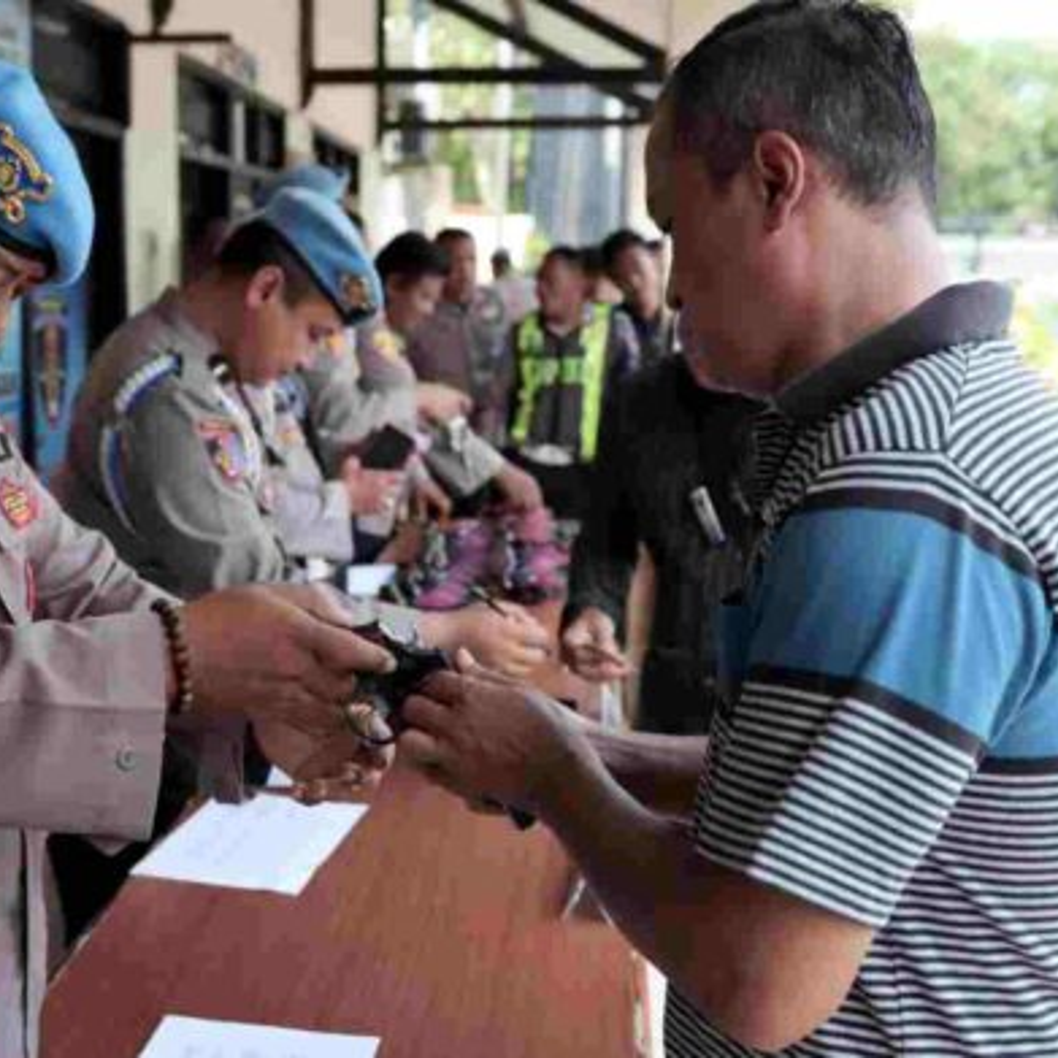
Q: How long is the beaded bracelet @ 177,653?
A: 8 centimetres
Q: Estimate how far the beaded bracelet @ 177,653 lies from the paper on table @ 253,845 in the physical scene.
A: 73 centimetres
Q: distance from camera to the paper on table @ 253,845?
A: 237 centimetres
